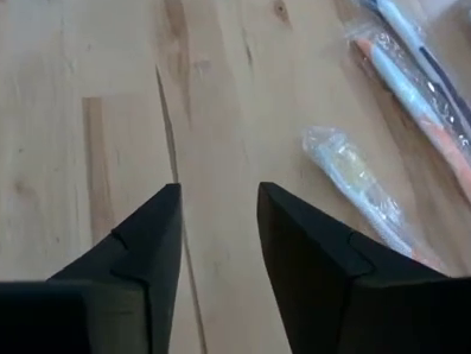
Suppose the image is cut down the middle and the two halves trade places. Would the toothbrush at [376, 1] then sit in the left-hand half?
[A] no [B] yes
Answer: B
Fill the blank with left or right so the sentence is correct for the camera view: 'The gripper is not to the ___ of the toothbrush at [376, 1].'
[A] left [B] right
Answer: B
